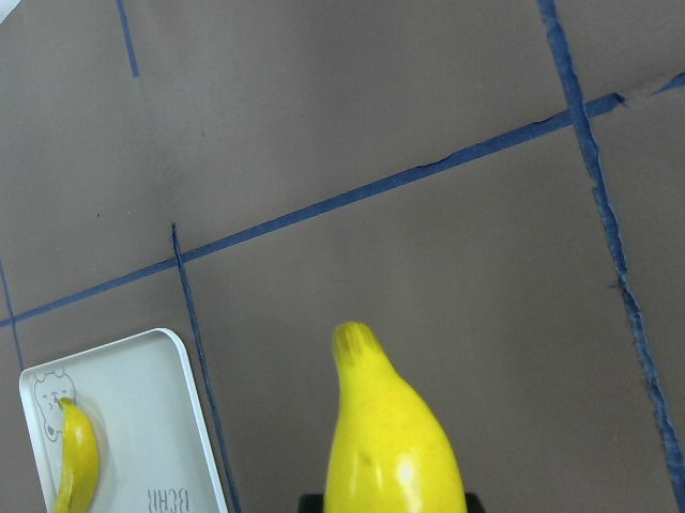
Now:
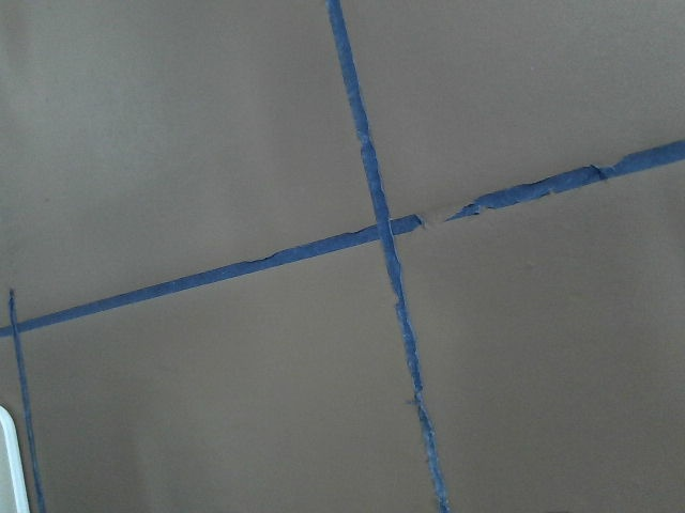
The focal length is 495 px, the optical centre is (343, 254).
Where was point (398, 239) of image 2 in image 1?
[595, 122]
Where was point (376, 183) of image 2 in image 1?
[567, 66]
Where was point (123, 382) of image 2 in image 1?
[293, 297]
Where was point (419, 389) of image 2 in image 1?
[623, 272]
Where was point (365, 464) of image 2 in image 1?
[561, 352]
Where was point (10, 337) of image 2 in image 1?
[174, 268]
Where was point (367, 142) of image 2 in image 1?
[555, 25]
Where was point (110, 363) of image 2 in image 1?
[278, 281]
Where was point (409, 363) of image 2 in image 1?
[610, 247]
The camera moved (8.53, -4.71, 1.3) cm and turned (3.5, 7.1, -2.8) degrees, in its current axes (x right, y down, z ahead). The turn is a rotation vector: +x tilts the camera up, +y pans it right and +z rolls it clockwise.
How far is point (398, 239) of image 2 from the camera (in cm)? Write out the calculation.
Match in image 1: (595, 122)
Lens distortion: small
Corrected for the turn = (595, 122) rotated by (-3.5, -7.1, 2.8) degrees = (524, 170)
Parallax in x = 524 − 398 = 126 px
Pixels from centre = 524 − 343 = 181 px
Depth = (focal length × move right − pixels from centre × move ahead) ÷ parallax = (495 × 8.53 − 181 × 1.3) ÷ 126 = (4222.35 − 235.3) ÷ 126 = 3987.05 ÷ 126 = 31.6 cm
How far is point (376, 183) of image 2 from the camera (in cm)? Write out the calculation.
Match in image 1: (567, 66)
Lens distortion: small
Corrected for the turn = (567, 66) rotated by (-3.5, -7.1, 2.8) degrees = (501, 117)
Parallax in x = 501 − 376 = 125 px
Pixels from centre = 501 − 343 = 158 px
Depth = (focal length × move right − pixels from centre × move ahead) ÷ parallax = (495 × 8.53 − 158 × 1.3) ÷ 125 = (4222.35 − 205.4) ÷ 125 = 4016.95 ÷ 125 = 32.1 cm
